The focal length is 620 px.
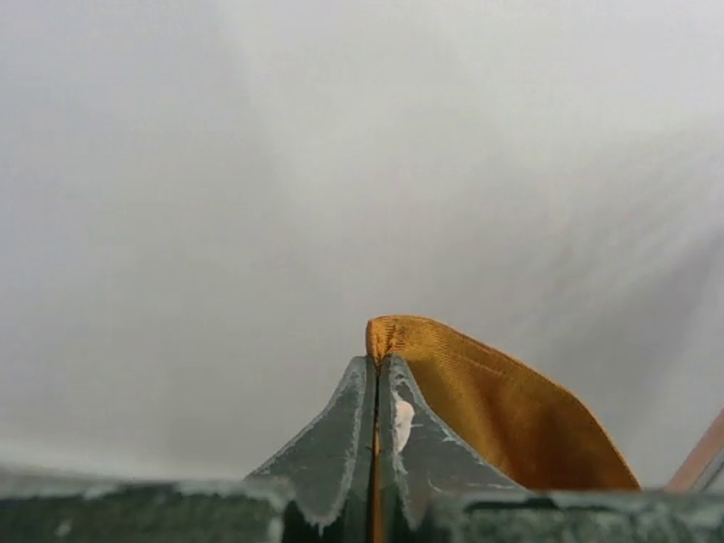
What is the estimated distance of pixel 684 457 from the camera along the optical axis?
98.8 centimetres

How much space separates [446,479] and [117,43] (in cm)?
60.8

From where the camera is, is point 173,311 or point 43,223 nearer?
point 43,223

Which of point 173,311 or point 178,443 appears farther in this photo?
point 178,443

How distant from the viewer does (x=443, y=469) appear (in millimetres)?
81

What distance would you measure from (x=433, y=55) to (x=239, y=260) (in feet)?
0.99

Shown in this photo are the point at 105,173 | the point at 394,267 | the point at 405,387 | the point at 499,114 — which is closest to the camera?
the point at 405,387

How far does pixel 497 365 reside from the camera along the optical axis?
16.3 cm

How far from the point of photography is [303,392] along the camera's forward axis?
78.7 cm

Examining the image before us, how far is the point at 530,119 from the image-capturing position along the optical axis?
0.70m

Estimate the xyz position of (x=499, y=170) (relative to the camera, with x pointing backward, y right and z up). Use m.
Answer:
(-0.715, 0.158, 0.116)

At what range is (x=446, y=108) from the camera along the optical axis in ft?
2.21

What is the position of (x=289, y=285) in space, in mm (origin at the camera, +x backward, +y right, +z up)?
(-722, -83, -16)

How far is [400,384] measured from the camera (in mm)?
122

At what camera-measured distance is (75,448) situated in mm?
753

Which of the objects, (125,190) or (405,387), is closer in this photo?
(405,387)

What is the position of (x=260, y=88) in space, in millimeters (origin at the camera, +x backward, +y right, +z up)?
(-628, -100, 182)

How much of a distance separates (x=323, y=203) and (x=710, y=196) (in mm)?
500

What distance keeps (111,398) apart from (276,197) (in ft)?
1.02

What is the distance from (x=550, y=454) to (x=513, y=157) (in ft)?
1.92

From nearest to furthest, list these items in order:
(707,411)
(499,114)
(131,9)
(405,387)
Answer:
1. (405,387)
2. (131,9)
3. (499,114)
4. (707,411)

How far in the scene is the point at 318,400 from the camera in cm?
79.6

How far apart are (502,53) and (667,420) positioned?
2.083 feet
